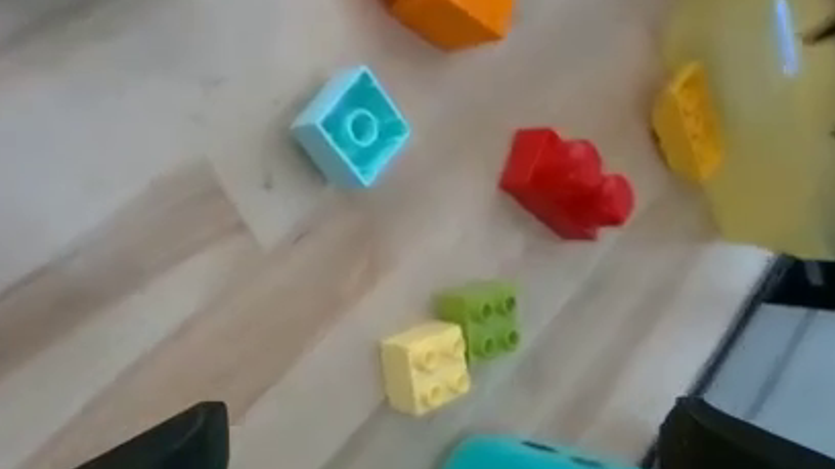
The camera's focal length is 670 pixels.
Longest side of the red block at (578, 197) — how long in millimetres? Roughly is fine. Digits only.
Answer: 66
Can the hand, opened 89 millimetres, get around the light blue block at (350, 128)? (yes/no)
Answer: yes
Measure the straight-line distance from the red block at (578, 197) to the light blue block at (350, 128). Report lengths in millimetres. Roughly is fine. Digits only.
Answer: 128
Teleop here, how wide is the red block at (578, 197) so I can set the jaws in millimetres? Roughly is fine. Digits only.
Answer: 45
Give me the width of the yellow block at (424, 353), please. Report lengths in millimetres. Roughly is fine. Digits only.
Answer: 36
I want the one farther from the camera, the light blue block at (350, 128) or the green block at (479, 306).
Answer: green block
